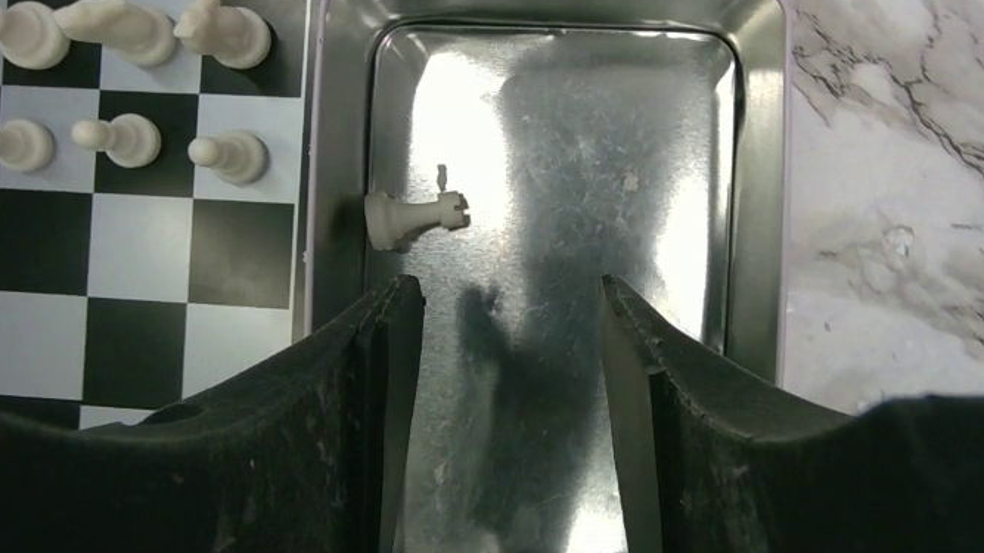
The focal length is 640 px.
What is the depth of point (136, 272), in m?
0.192
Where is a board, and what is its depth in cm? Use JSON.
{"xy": [102, 277], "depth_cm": 19.3}
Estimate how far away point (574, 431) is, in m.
0.199
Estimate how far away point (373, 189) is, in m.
0.196
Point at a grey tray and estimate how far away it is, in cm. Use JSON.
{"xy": [571, 86], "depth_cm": 20.1}
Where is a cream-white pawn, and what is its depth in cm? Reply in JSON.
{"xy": [124, 137], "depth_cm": 18.3}
